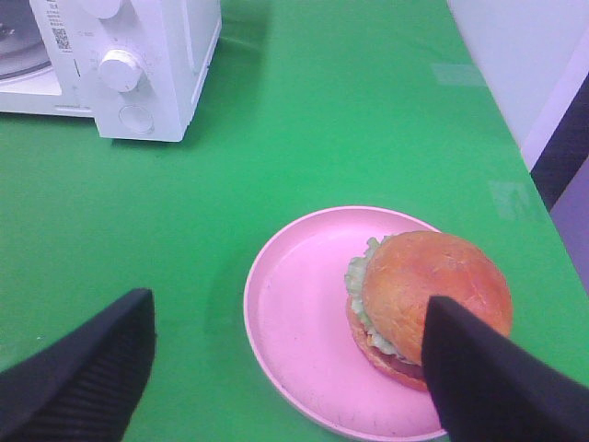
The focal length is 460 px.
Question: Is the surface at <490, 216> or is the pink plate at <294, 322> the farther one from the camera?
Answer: The surface at <490, 216>.

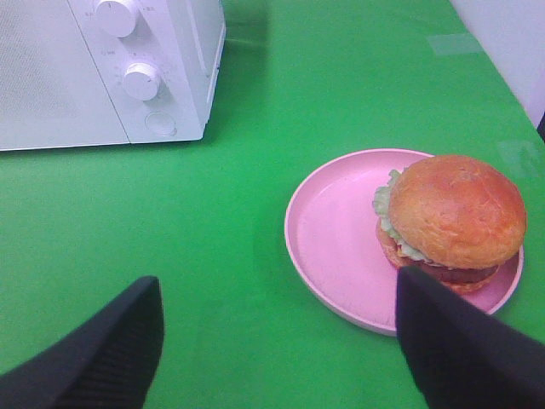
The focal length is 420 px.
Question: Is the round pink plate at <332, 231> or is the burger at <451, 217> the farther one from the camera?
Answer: The round pink plate.

